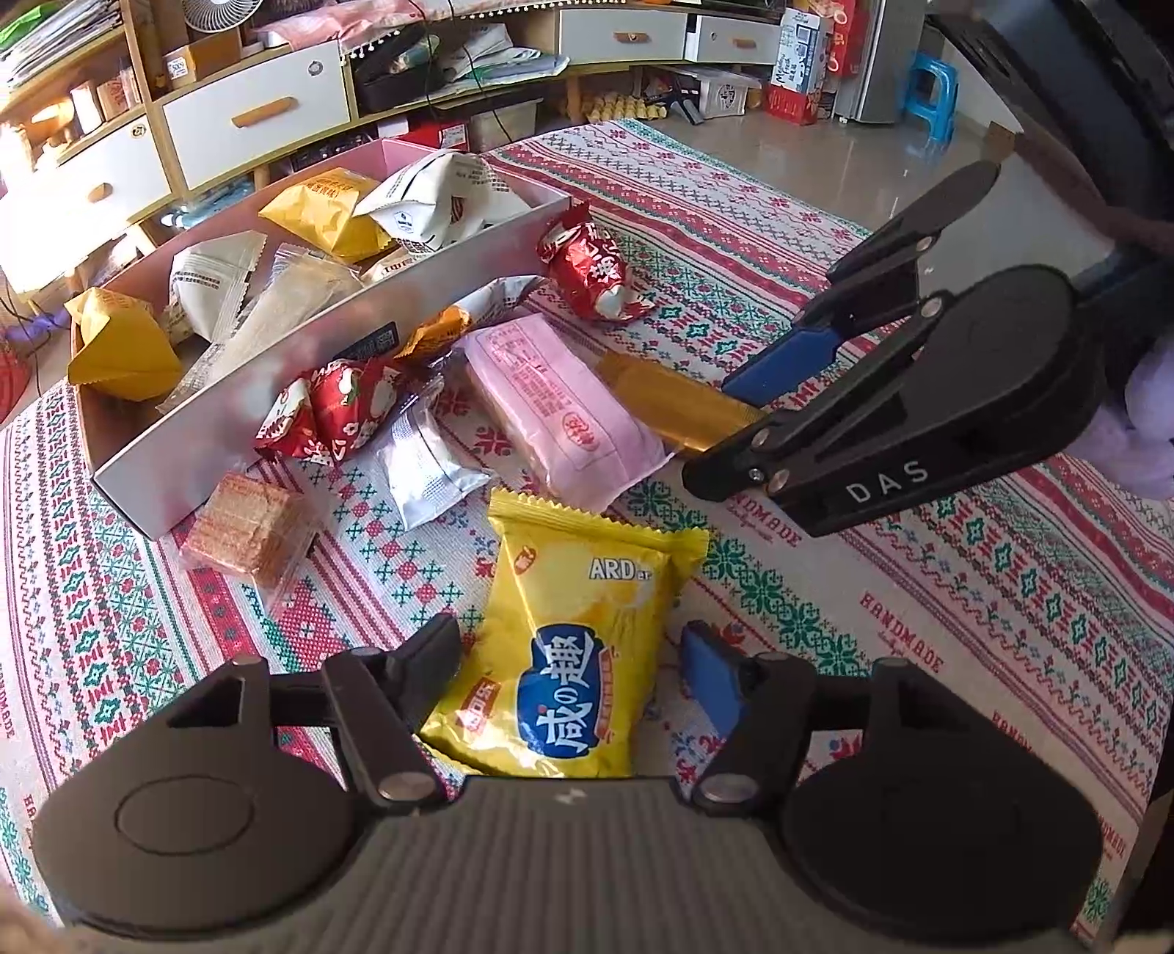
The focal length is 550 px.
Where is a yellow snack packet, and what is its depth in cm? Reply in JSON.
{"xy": [548, 693], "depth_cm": 12.1}
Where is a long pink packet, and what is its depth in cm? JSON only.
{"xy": [572, 432], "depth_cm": 17.4}
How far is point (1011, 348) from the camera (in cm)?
7.5
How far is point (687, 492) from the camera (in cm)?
19.3
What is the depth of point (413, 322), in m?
0.22
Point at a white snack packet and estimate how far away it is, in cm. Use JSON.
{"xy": [434, 203], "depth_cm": 20.2}
